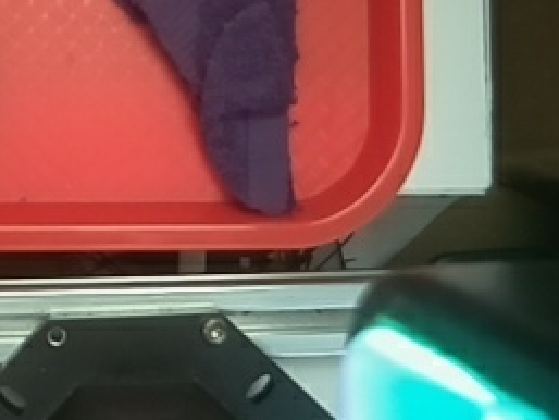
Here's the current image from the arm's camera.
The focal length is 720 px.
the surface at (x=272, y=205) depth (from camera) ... 32.1 cm
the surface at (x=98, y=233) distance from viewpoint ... 29.2 cm
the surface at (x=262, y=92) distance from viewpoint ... 31.9 cm
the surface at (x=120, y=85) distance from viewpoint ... 30.9 cm
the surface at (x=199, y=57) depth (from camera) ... 31.4 cm
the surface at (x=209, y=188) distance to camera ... 32.4 cm
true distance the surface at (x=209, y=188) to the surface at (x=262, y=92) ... 4.8 cm
